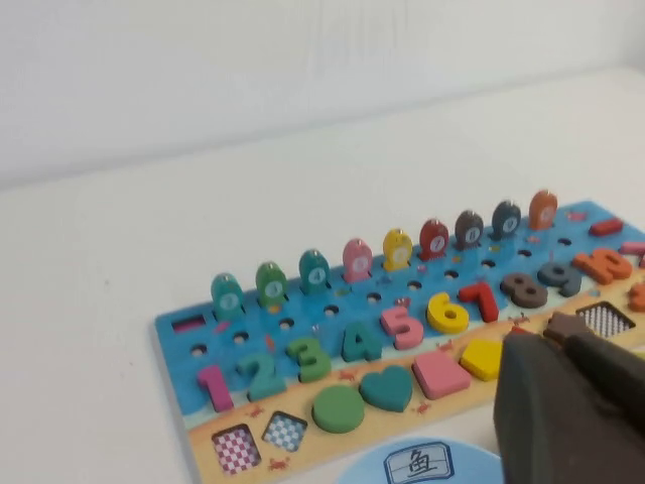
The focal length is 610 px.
Q: Which of point 40,82 or the board at 176,347 is the shorter distance from the camera? Tell me briefly.
A: It's the board at 176,347.
Q: Going by depth from the camera, is point 234,200 the nearer one relative to point 99,367?
A: No
Q: Which is closer to where the photo was taken from, point 154,204 or point 601,118? Tell me briefly.
A: Should be point 154,204.
Q: How far from the camera would you say point 51,319 is? Tell me briefly.
A: Roughly 51.3 centimeters.
Q: Find the depth of point 397,55. Tell me briefly.
A: That's 83.3 centimeters.
